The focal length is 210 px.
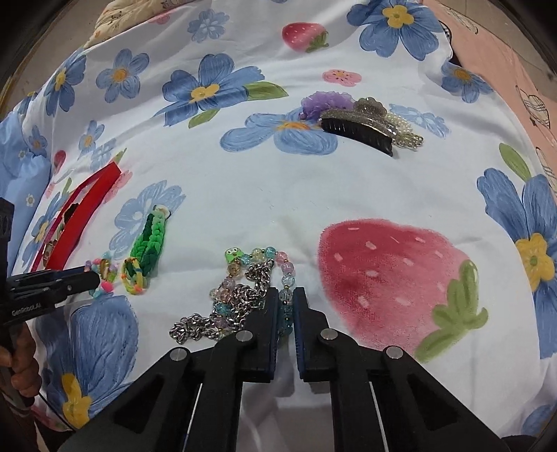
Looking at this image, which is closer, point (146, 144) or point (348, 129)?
point (348, 129)

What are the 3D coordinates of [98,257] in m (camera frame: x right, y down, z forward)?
(-0.214, 0.022, 0.180)

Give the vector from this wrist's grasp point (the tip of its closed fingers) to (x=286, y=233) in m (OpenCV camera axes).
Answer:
(0.002, -0.040, 0.021)

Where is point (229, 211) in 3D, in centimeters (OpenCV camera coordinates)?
(-4.4, -2.2, 17.4)

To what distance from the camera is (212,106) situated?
341 millimetres

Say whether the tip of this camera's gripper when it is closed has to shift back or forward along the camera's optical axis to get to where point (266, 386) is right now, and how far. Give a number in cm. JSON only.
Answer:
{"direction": "back", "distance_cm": 3.7}

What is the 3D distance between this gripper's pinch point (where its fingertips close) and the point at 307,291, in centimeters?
1.7

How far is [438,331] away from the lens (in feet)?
0.282

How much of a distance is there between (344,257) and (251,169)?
125mm

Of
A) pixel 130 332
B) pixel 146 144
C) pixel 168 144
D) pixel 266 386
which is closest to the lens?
pixel 266 386

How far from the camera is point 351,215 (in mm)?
149

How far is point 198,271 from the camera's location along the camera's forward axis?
0.146 meters

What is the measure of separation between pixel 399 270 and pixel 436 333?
0.045 metres

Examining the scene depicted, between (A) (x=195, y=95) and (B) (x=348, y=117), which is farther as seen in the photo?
(A) (x=195, y=95)

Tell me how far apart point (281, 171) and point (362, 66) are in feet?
1.323

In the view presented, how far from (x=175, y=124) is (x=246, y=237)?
334 mm

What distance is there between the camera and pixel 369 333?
96mm

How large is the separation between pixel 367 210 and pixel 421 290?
7.1 cm

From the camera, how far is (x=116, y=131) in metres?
0.403

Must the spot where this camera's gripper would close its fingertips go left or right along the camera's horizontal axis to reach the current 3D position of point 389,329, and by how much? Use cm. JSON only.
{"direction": "right", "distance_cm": 5.4}

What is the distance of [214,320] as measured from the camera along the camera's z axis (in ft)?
0.401

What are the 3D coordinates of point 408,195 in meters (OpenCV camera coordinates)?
(0.104, -0.036, 0.152)

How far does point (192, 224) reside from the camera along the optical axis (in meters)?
0.175

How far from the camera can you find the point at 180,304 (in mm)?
132

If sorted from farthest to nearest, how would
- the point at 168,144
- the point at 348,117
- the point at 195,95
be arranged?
the point at 195,95
the point at 168,144
the point at 348,117

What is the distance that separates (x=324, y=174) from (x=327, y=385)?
0.510 feet

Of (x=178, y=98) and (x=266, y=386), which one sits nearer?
(x=266, y=386)
